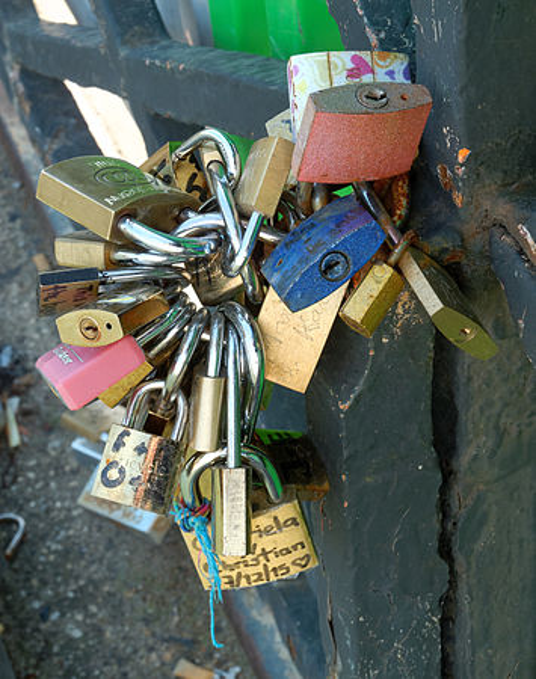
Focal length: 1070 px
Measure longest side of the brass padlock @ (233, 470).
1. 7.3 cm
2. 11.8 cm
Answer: 1
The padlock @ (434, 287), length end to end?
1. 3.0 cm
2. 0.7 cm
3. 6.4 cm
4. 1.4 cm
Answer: 3
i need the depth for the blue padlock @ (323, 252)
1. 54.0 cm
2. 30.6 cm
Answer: 2
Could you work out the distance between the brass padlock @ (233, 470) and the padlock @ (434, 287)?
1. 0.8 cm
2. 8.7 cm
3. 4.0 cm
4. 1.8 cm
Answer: 2
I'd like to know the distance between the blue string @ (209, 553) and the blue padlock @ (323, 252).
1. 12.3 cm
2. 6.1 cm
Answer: 1
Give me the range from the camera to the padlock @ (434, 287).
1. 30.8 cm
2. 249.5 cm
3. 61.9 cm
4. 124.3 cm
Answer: 1
